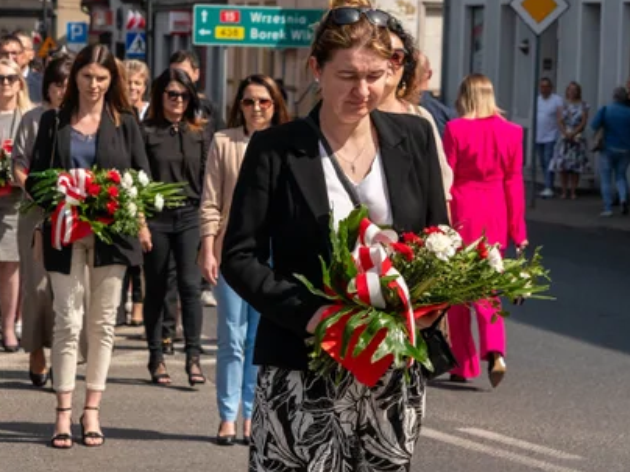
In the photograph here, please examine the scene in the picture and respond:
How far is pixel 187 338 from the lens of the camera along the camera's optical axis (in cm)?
1395

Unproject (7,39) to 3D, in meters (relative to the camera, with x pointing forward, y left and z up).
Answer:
(17.05, 2.45, 1.56)

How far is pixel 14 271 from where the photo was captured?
14.9 metres

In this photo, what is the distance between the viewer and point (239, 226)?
6041 mm

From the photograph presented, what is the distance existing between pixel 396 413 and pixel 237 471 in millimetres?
4606

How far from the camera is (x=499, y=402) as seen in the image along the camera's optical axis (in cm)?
1305

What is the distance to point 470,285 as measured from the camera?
6160 mm

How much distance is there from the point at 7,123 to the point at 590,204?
18.6 meters

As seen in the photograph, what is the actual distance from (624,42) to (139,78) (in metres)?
22.4

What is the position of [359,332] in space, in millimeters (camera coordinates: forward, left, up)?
(5828, -121, -262)

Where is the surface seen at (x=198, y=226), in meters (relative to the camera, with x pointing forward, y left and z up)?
(14.02, 0.76, 0.06)

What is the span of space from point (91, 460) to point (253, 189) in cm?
507

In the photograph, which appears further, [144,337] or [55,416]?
[144,337]

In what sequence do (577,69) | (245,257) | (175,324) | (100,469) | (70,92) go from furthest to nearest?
(577,69) > (175,324) > (70,92) > (100,469) > (245,257)

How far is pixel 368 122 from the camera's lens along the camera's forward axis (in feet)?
20.6

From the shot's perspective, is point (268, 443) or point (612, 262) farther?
point (612, 262)

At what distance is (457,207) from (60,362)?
2543 millimetres

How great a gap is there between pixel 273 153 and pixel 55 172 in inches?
235

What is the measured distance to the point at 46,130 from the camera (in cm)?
1256

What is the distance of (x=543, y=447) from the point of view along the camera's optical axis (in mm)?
11287

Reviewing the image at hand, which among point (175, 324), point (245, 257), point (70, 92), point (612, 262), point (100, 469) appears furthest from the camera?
point (612, 262)

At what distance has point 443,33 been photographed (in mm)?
46582

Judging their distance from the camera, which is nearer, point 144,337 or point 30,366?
point 30,366
